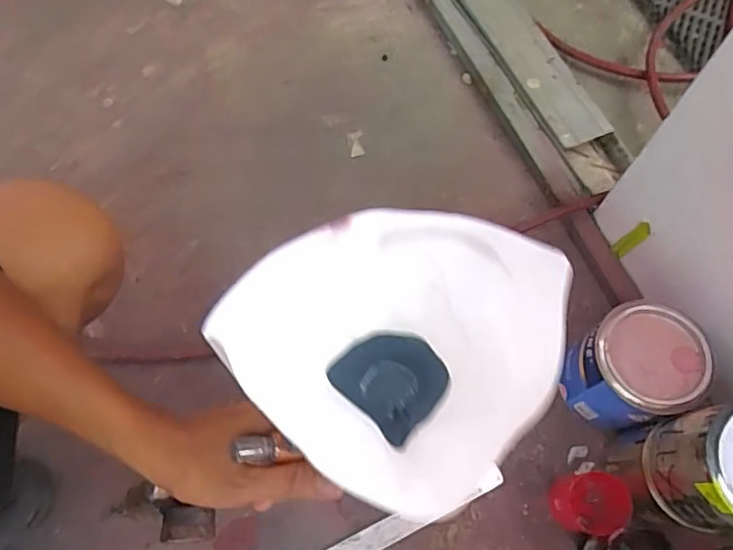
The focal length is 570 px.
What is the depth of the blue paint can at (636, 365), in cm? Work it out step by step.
Opposite edges: (563, 365), (713, 364)
Physical span ≈ 15.6 cm
Span in the image = √((713 − 563)² + (365 − 364)²) = 150 px
Depth = focal length × physical span / span in the image = 570 × 15.6 / 150 = 59.3 cm
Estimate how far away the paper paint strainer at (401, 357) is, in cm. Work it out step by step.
Opposite edges: (551, 245), (321, 475)
Physical span ≈ 13.9 cm
Span in the image = √((551 − 321)² + (475 − 245)²) = 325 px
Depth = focal length × physical span / span in the image = 570 × 13.9 / 325 = 24.4 cm
